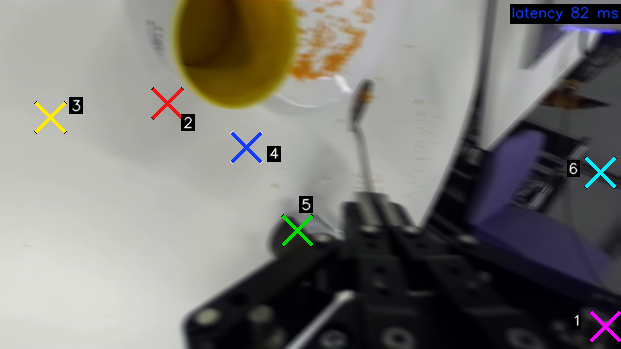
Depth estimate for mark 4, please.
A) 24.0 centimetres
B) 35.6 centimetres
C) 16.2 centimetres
B)
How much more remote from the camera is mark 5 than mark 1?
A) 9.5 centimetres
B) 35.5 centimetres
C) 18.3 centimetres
B)
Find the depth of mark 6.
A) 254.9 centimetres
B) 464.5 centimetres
A)
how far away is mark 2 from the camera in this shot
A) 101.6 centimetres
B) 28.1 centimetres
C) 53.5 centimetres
B)
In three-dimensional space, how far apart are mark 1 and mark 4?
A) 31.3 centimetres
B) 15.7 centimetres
A)
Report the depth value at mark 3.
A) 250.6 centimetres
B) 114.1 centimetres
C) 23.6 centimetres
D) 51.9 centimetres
C)
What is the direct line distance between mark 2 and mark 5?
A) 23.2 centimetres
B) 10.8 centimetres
A)
